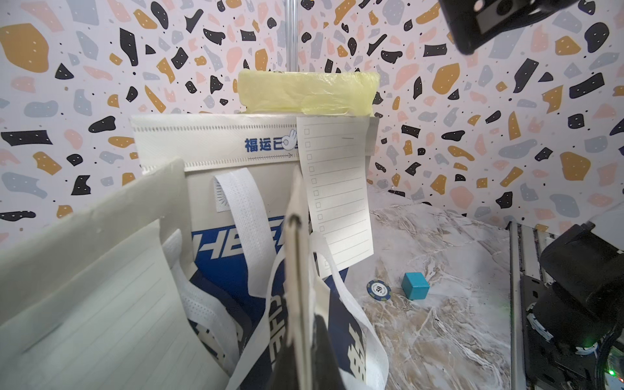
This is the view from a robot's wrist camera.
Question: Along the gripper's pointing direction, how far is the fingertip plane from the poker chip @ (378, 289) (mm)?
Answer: Approximately 209mm

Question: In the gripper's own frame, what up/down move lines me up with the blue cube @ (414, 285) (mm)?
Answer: 180mm down

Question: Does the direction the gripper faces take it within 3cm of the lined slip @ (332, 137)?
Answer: No

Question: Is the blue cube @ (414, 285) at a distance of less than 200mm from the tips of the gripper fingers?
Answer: No

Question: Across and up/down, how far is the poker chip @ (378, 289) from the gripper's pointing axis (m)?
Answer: 0.119m right / 0.204m down

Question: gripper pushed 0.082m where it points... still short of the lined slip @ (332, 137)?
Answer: Yes

